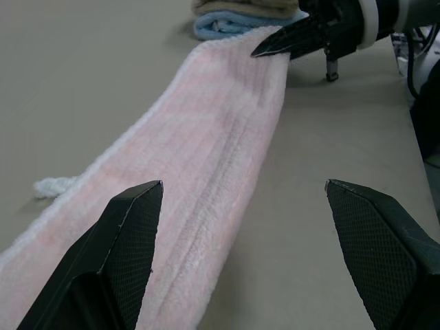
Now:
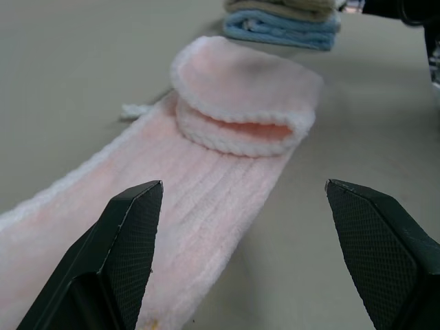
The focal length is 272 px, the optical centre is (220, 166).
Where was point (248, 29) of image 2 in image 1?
[219, 30]
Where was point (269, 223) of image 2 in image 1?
[258, 219]
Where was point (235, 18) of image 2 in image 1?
[205, 21]
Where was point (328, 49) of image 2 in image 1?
hidden
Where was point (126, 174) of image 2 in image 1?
hidden
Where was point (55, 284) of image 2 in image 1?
on the gripper
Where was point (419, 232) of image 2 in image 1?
on the gripper
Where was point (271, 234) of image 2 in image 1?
[261, 229]
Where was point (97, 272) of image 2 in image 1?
on the gripper
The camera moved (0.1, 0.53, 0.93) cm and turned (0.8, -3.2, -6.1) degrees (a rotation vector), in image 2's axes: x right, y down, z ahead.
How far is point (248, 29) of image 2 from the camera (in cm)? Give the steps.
In image 1: (219, 30)
Lens distortion: small
With the camera's turn undone = (219, 30) rotated by (-0.8, 3.2, 6.1) degrees = (248, 36)
Parallax in y = 36 − 29 = 7 px, too small to triangulate
Depth ≈ 40.1 cm
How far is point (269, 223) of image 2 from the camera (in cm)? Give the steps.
In image 1: (258, 219)
Lens distortion: small
With the camera's turn undone = (258, 219) rotated by (-0.8, 3.2, 6.1) degrees = (268, 228)
Parallax in y = 228 − 223 = 5 px, too small to triangulate
Depth ≈ 16.0 cm
